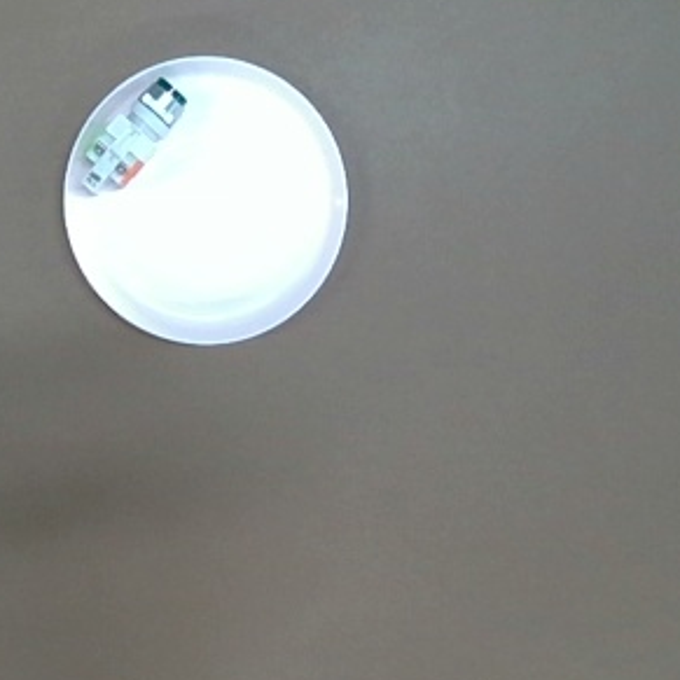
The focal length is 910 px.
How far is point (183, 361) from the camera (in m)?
0.624
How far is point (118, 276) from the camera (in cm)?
60.4
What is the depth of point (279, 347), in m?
0.625
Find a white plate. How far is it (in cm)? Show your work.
Position in the image: (216, 246)
Edge pixels: (105, 100), (305, 300)
Span in the image = sqrt((305 - 105)^2 + (300 - 100)^2) = 283 px
True span: about 18.2 cm
Depth = focal length * true span / span in the image = 910 * 18.2 / 283 = 58.5 cm
